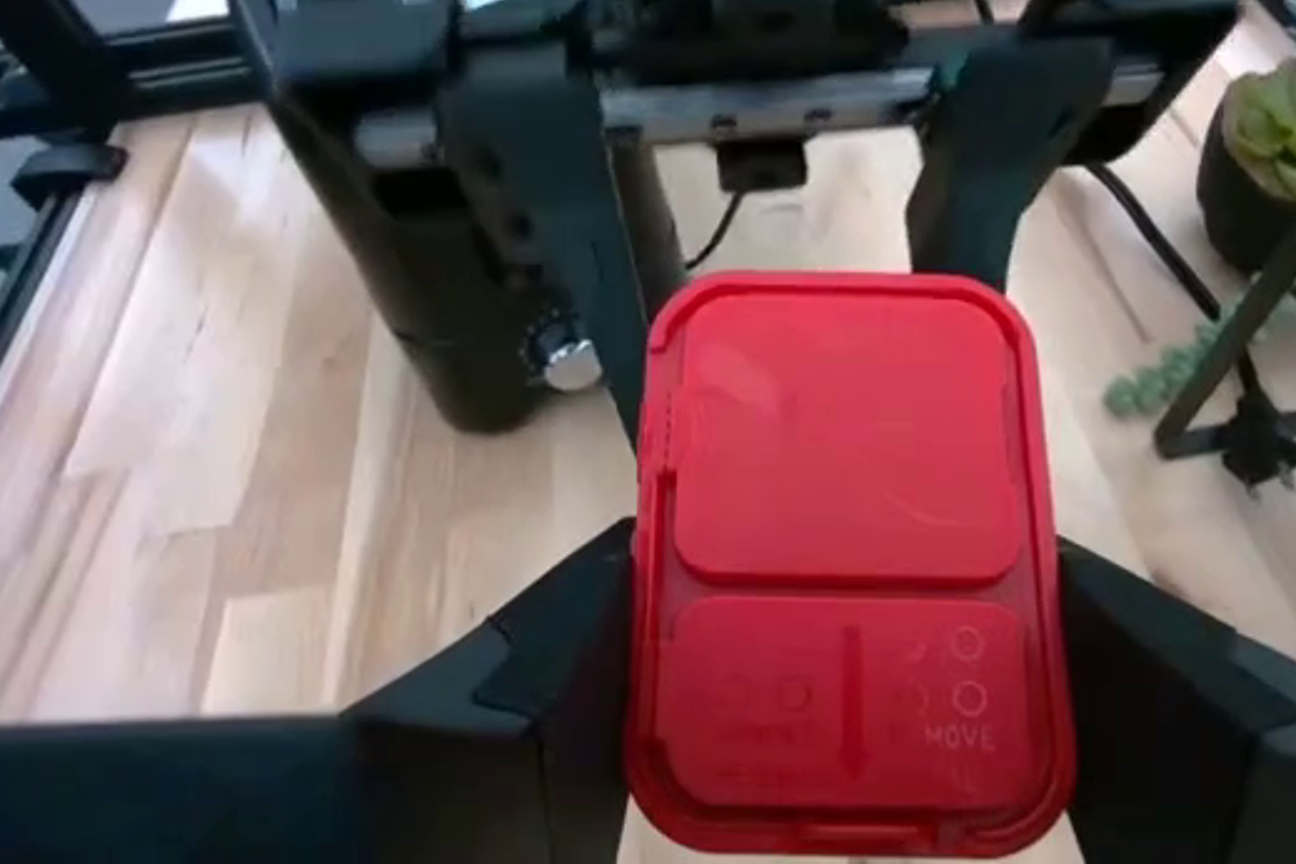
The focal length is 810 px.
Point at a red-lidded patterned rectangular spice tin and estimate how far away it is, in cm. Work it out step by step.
Location: (847, 553)
Edge pixels: (633, 558), (1058, 567)
Size in the image = sqrt((1058 - 633)^2 + (567 - 558)^2) = 425 px
Real size: about 4.7 cm
Depth = focal length * real size / size in the image = 810 * 4.7 / 425 = 9.0 cm
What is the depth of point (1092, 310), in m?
0.372
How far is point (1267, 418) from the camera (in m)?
0.306
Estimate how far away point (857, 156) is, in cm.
44.2
